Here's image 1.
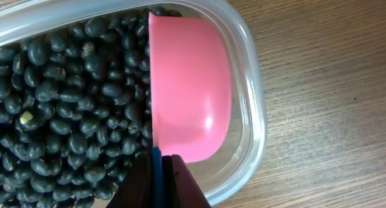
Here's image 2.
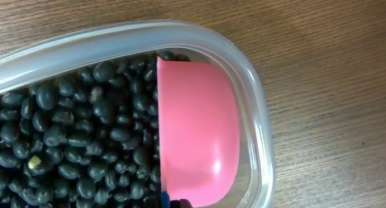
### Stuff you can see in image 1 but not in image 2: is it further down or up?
Down.

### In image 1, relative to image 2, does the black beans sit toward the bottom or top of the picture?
Top.

